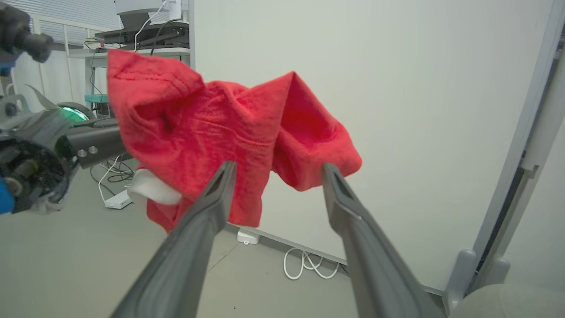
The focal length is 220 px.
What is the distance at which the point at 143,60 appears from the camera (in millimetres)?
117

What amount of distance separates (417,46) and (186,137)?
608 millimetres

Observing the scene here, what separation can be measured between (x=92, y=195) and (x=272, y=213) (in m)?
1.089

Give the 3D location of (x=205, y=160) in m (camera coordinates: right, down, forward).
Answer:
(-0.044, 0.002, 0.126)

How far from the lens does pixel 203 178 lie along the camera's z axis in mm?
125

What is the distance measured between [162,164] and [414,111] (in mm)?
612

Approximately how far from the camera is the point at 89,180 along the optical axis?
136.4 cm

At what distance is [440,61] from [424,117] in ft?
0.444

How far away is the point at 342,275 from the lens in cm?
77.7

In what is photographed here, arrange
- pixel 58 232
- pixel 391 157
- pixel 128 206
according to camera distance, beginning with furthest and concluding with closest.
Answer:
pixel 128 206 → pixel 58 232 → pixel 391 157

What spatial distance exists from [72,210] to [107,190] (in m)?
0.231

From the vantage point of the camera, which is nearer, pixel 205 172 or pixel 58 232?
pixel 205 172

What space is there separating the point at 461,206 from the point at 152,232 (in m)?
1.129

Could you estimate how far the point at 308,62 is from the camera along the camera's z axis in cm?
63.0

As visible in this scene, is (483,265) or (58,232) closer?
(483,265)

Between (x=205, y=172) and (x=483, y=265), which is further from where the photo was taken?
(x=483, y=265)

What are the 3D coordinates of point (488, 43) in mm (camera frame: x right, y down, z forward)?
(467, -258, 454)

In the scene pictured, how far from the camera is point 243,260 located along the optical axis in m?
0.816

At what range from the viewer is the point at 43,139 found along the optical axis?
112mm

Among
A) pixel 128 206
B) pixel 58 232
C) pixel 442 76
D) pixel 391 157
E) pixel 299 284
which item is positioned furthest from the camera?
pixel 128 206

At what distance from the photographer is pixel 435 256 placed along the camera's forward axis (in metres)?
0.619

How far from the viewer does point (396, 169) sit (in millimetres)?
605

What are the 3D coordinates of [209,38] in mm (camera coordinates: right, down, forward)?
(-247, -421, 749)
